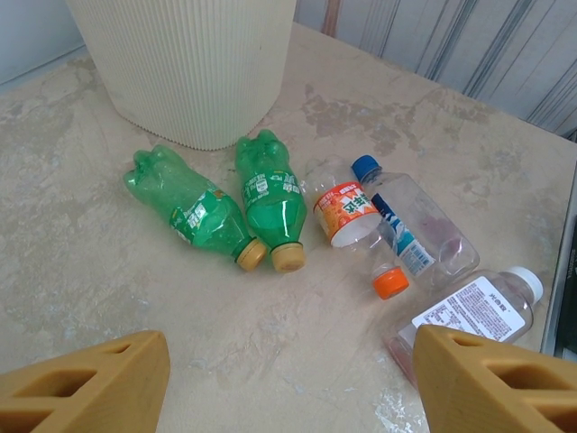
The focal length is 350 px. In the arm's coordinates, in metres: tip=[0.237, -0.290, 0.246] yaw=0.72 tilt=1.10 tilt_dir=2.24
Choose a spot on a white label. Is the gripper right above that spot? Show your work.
White label: pixel (470, 312)
Where the gripper would land: (259, 431)
Gap right in the picture ≈ 0.181 m
Gap up in the picture ≈ 0.089 m
Picture right, in the arm's axes = (cos(yaw), sin(yaw)) = (cos(0.72), sin(0.72)) = (0.752, 0.659)
Picture up, in the arm's axes = (-sin(yaw), cos(yaw)) = (-0.659, 0.752)
Move = gap right * picture right + gap up * picture up = 0.181 * (0.752, 0.659) + 0.089 * (-0.659, 0.752) = (0.077, 0.186) m
Goal = tip + move = (0.237, -0.290) + (0.077, 0.186) = (0.314, -0.104) m
Distance to move = sqrt(0.077^2 + 0.186^2) = 0.201 m
Lined up (within 0.02 m)? 0.201 >= 0.02, so no
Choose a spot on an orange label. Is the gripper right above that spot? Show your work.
Orange label: pixel (346, 211)
Where the gripper would land: (259, 431)
Gap right in the picture ≈ 0.073 m
Gap up in the picture ≈ 0.178 m
Picture right, in the arm's axes = (cos(yaw), sin(yaw)) = (cos(0.72), sin(0.72)) = (0.752, 0.659)
Picture up, in the arm's axes = (-sin(yaw), cos(yaw)) = (-0.659, 0.752)
Move = gap right * picture right + gap up * picture up = 0.073 * (0.752, 0.659) + 0.178 * (-0.659, 0.752) = (-0.062, 0.182) m
Goal = tip + move = (0.237, -0.290) + (-0.062, 0.182) = (0.175, -0.108) m
Distance to move = sqrt((-0.062)^2 + 0.182^2) = 0.192 m
Lined up (within 0.02 m)? 0.192 >= 0.02, so no
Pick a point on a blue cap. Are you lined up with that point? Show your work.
Blue cap: pixel (365, 167)
Where the gripper would land: (259, 431)
Gap right in the picture ≈ 0.107 m
Gap up in the picture ≈ 0.255 m
Picture right, in the arm's axes = (cos(yaw), sin(yaw)) = (cos(0.72), sin(0.72)) = (0.752, 0.659)
Picture up, in the arm's axes = (-sin(yaw), cos(yaw)) = (-0.659, 0.752)
Move = gap right * picture right + gap up * picture up = 0.107 * (0.752, 0.659) + 0.255 * (-0.659, 0.752) = (-0.088, 0.262) m
Goal = tip + move = (0.237, -0.290) + (-0.088, 0.262) = (0.149, -0.028) m
Distance to move = sqrt((-0.088)^2 + 0.262^2) = 0.276 m
Lined up (within 0.02 m)? 0.276 >= 0.02, so no
